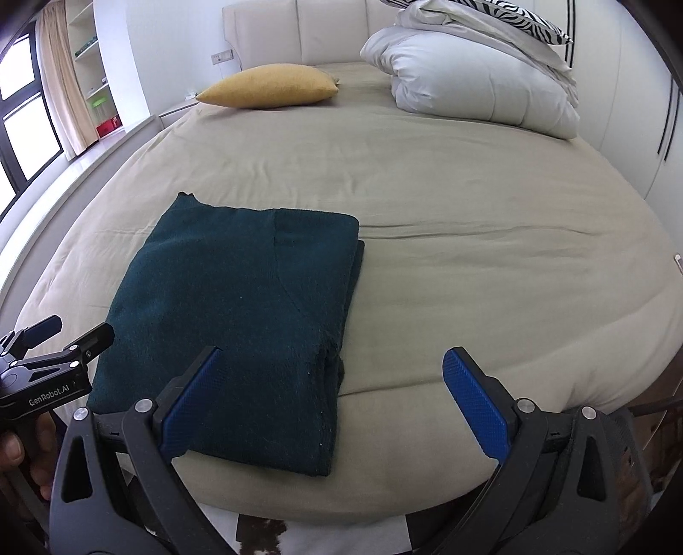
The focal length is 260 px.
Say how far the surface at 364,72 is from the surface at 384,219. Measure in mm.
1263
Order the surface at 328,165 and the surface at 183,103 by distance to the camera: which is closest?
surface at 328,165
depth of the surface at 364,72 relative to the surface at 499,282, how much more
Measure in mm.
816
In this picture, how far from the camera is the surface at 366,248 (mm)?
322
